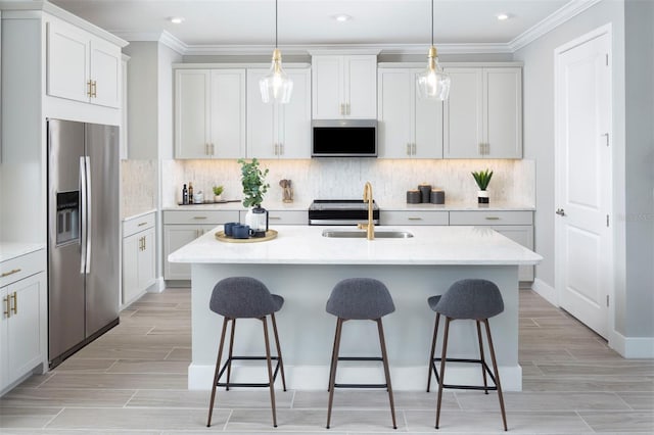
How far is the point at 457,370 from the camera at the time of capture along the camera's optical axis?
11.3ft

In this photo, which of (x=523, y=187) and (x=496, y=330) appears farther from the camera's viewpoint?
(x=523, y=187)

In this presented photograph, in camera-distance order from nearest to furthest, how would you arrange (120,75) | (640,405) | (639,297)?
(640,405) < (639,297) < (120,75)

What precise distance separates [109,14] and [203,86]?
1403 mm

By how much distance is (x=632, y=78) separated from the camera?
395 cm

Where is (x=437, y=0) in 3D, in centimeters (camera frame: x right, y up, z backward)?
(92, 181, -475)

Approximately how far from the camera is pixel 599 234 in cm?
442

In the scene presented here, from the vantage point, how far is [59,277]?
3.83 m

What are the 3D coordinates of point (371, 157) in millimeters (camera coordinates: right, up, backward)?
(496, 666, -6348)

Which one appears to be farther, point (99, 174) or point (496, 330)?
point (99, 174)

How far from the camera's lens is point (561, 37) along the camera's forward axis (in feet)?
17.0

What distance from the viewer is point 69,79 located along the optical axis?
3.96 metres

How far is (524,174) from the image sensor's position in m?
6.28

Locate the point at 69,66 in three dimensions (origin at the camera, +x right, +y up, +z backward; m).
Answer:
(-1.79, 1.05, -3.96)

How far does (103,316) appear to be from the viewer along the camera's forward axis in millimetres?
4492

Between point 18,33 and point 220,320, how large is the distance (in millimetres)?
2246

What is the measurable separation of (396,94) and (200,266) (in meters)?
3.63

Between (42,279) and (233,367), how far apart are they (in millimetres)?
1369

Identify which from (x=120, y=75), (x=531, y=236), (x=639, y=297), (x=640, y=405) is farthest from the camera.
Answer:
(x=531, y=236)

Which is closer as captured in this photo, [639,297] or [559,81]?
[639,297]

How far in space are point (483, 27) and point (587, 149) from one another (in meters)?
1.75

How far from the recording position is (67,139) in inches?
152

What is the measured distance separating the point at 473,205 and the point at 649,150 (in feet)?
8.12
